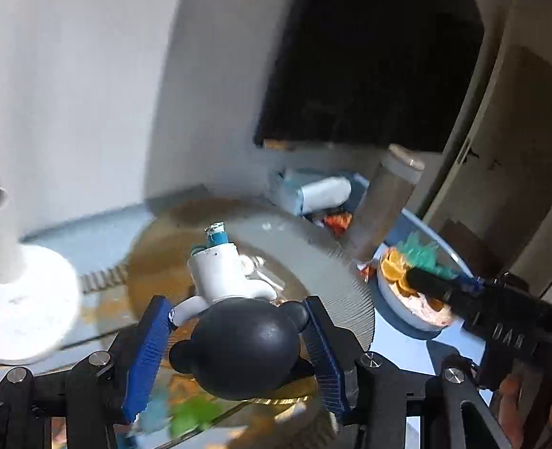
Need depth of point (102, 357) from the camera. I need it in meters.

Its depth is about 0.070 meters.

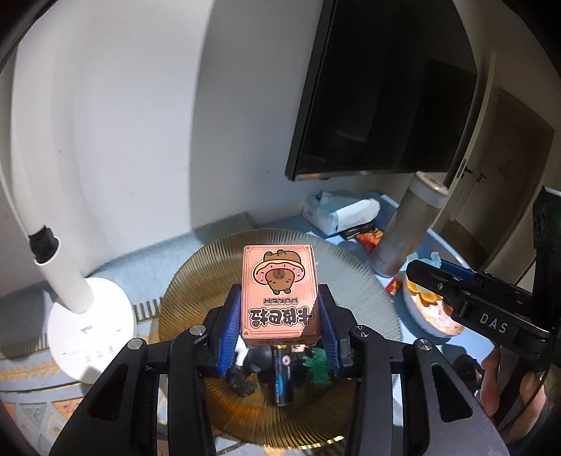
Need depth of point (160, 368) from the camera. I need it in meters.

Its depth is about 0.062 meters.

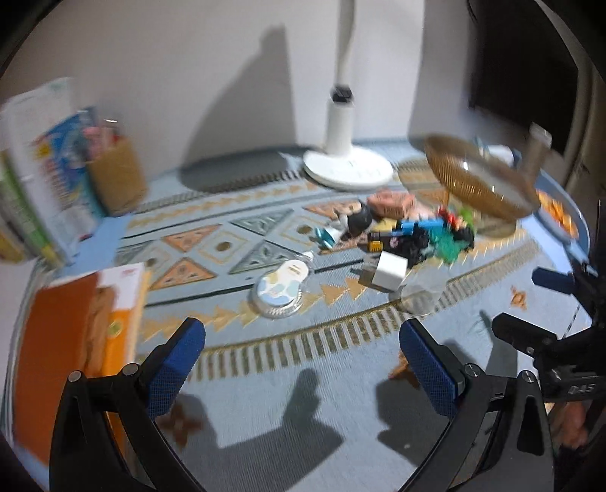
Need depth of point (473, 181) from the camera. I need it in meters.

Its depth is about 0.250 meters.

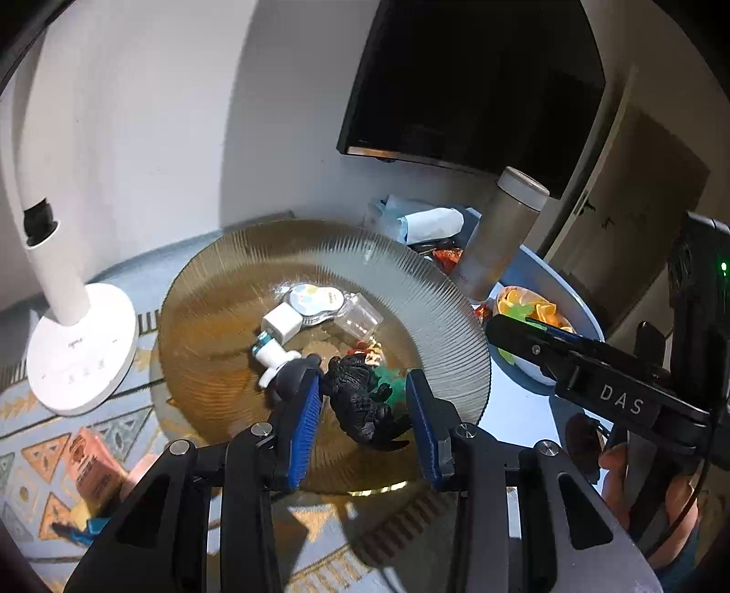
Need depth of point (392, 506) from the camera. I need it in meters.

Its depth is about 0.175 meters.

